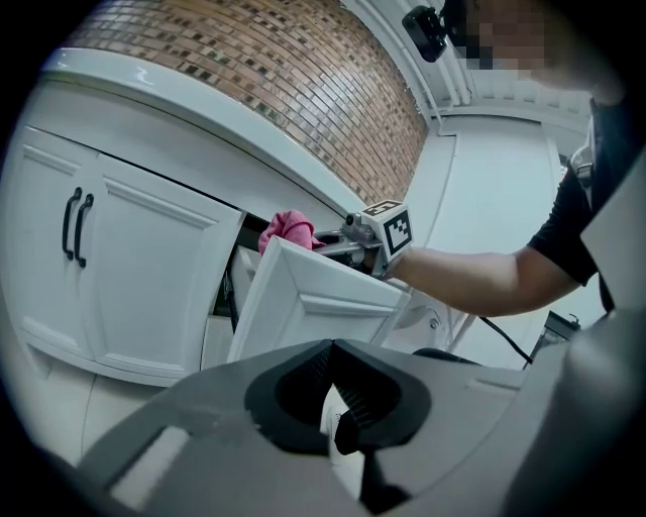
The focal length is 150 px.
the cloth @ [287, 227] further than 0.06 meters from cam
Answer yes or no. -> yes
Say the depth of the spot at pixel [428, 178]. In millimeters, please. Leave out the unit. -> 1176
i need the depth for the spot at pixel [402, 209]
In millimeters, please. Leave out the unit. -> 194
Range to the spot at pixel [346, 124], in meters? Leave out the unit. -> 0.74
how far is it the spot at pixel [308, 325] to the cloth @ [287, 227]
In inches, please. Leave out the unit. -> 4
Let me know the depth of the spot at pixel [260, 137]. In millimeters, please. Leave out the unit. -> 184
